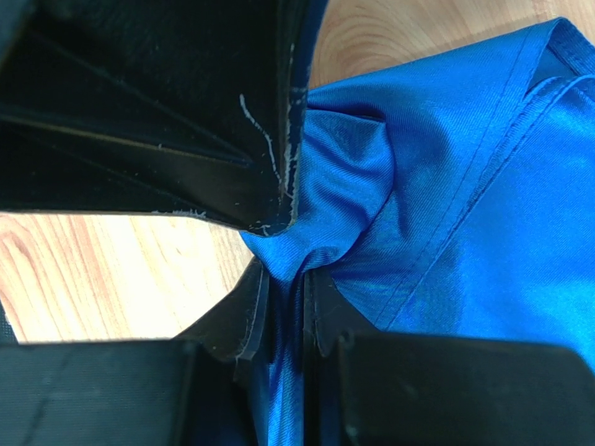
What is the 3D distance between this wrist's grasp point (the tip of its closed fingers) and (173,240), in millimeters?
45

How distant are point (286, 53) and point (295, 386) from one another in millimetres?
97

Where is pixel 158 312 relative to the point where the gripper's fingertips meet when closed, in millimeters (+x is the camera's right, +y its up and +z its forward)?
(-51, -20, 10)

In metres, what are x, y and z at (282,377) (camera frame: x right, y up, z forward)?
(-0.005, -0.047, 0.121)

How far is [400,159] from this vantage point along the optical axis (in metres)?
0.141

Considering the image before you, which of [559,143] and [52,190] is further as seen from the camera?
[559,143]

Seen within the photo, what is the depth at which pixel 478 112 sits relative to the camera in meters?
0.135

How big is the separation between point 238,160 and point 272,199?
1.7 centimetres

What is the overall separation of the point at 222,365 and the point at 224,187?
4.7 cm

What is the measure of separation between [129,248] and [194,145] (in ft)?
0.327

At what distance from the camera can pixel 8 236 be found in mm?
155

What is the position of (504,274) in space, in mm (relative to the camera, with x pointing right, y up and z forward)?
(78, -19, 154)

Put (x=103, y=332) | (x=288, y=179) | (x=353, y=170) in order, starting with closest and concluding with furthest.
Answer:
(x=288, y=179)
(x=353, y=170)
(x=103, y=332)

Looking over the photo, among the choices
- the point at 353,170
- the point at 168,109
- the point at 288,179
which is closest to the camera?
the point at 168,109

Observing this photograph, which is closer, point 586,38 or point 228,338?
point 228,338

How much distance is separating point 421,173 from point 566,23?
0.224ft

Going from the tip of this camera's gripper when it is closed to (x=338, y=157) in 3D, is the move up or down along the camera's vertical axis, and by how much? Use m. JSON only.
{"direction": "up", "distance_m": 0.038}

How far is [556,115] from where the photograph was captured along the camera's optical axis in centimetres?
14.6

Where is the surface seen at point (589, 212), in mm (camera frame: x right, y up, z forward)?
(109, 4, 152)

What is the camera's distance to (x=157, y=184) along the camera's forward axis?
0.275 ft

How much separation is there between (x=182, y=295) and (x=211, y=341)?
3.51 inches

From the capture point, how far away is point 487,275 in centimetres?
15.3

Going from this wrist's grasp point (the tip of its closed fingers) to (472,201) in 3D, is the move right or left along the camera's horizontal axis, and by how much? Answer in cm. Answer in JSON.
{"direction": "right", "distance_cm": 6.8}

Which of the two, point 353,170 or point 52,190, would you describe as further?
point 353,170

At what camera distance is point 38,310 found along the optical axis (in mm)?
159

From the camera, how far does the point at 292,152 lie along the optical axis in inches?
3.20

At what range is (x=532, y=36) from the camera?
0.137m
